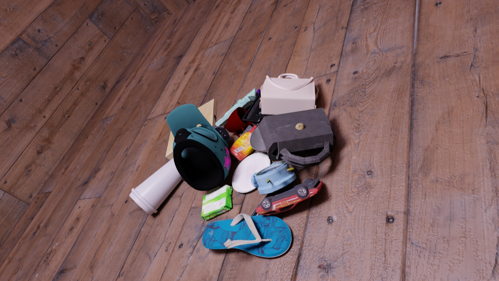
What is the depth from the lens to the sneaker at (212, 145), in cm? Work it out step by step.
Edge pixels: (187, 129), (228, 172)
Actual size across the line of sight ≈ 23.4 cm
Size in the image = √((228 − 187)² + (172 − 129)²) = 59 px
Focal length ≈ 360 px
Depth = focal length × actual size ÷ size in the image = 360 × 23.4 ÷ 59 = 142.8 cm
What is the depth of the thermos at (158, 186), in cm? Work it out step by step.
Edge pixels: (137, 204), (179, 173)
Actual size across the line of sight ≈ 20.5 cm
Size in the image = √((179 − 137)² + (204 − 173)²) = 52 px
Depth = focal length × actual size ÷ size in the image = 360 × 20.5 ÷ 52 = 141.9 cm
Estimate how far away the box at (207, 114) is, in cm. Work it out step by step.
Edge pixels: (166, 147), (216, 108)
Actual size across the line of sight ≈ 28.6 cm
Size in the image = √((216 − 166)² + (147 − 108)²) = 63 px
Depth = focal length × actual size ÷ size in the image = 360 × 28.6 ÷ 63 = 163.4 cm
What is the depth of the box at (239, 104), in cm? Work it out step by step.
Edge pixels: (215, 124), (256, 94)
Actual size across the line of sight ≈ 20.6 cm
Size in the image = √((256 − 215)² + (124 − 94)²) = 51 px
Depth = focal length × actual size ÷ size in the image = 360 × 20.6 ÷ 51 = 145.4 cm
